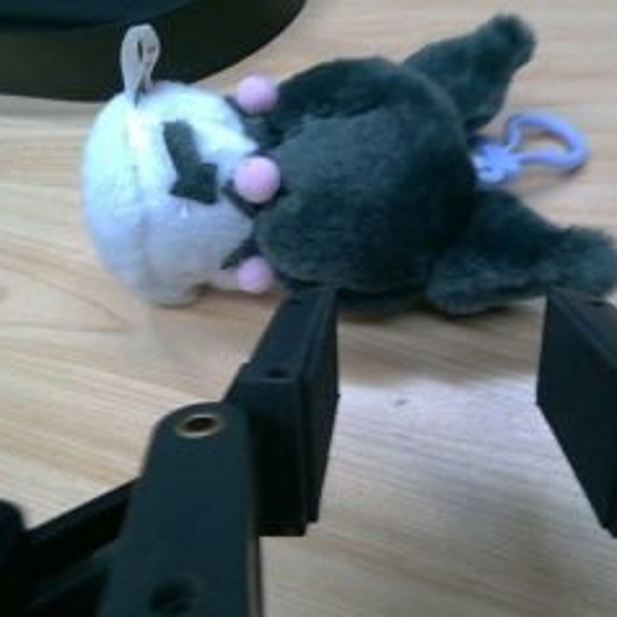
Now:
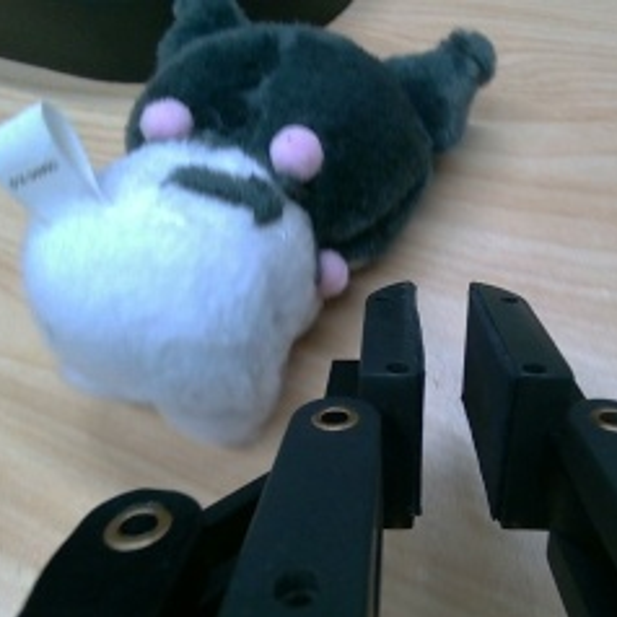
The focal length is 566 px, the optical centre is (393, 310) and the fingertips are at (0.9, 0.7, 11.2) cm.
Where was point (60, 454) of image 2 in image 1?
[96, 391]
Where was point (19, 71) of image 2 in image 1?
[17, 103]
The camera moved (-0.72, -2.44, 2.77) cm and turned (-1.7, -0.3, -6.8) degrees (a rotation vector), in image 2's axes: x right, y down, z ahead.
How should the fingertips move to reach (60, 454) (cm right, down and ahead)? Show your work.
In image 1: (96, 391)
Lens distortion: small
Corrected for the turn = (96, 391) rotated by (1.7, 0.3, 6.8) degrees = (94, 338)
Shift in y = 338 - 454 = -116 px
Pixels from centre = 338 - 310 = 28 px
Depth = (focal length · move down - pixels from centre · move ahead) / shift = (566 · (-2.44) - 28 · 2.77) / (-116) = (-1381.04 - 77.56) / (-116) = -1458.6 / (-116) = 12.6 cm
Right of the camera = (x - centre x) · depth / focal length = (60 - 393) · 12.6 / 566 = -7.4 cm
Down from the camera = (y - centre y) · depth / focal length = (454 - 310) · 12.6 / 566 = 3.2 cm
Offset = (right, down, depth) - fingertips = (-7.4, 3.2, 12.6) - (0.9, 0.7, 11.2) = (-8.3, 2.5, 1.4) cm
Would closing now pinch that exact spot? no
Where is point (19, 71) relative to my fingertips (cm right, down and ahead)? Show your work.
In image 1: (17, 103)
Lens distortion: small
Corrected for the turn = (17, 103) rotated by (1.7, 0.3, 6.8) degrees = (45, 41)
Shift in y = 41 - 71 = -30 px
Pixels from centre = 41 - 310 = -269 px
Depth = (focal length · move down - pixels from centre · move ahead) / shift = (566 · (-2.44) - (-269) · 2.77) / (-30) = (-1381.04 - (-745.13)) / (-30) = -635.91 / (-30) = 21.2 cm
Right of the camera ≈ -14.2 cm
Down from the camera ≈ -9.1 cm
Offset = (right, down, depth) - fingertips = (-14.2, -9.1, 21.2) - (0.9, 0.7, 11.2) = (-15.1, -9.8, 10.0) cm
Would closing now pinch that exact spot? no
